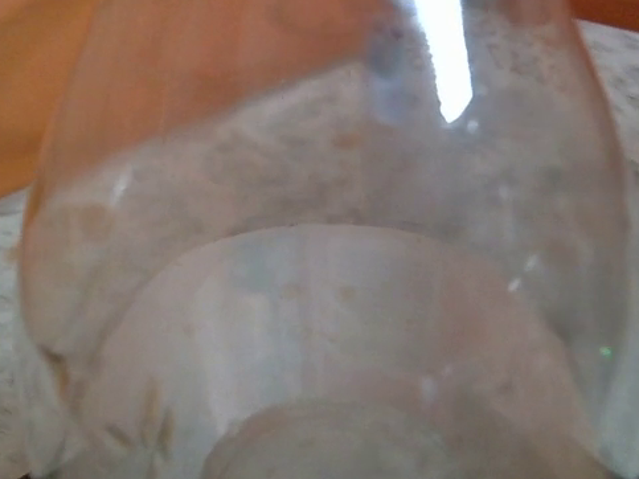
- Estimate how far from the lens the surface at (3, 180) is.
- roughly 43.2 centimeters
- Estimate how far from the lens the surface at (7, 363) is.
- roughly 28.7 centimeters
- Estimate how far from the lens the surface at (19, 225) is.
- roughly 37.7 centimeters
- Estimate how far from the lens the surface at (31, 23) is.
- roughly 38.9 centimeters
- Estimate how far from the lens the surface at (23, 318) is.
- roughly 30.3 centimeters
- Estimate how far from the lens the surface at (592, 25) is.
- roughly 60.2 centimeters
